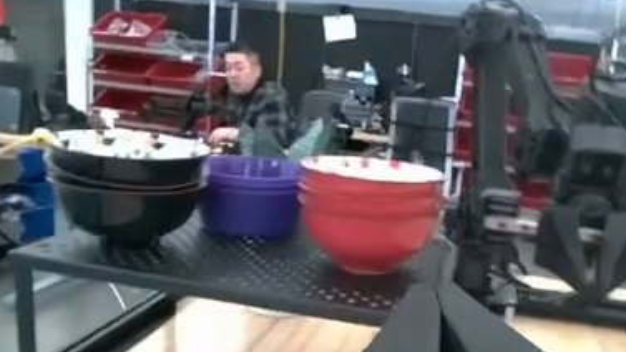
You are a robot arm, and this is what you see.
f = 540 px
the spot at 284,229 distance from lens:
52.6 cm
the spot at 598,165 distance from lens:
41.4 cm
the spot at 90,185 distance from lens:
41.4 cm
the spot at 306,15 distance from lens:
465.7 cm
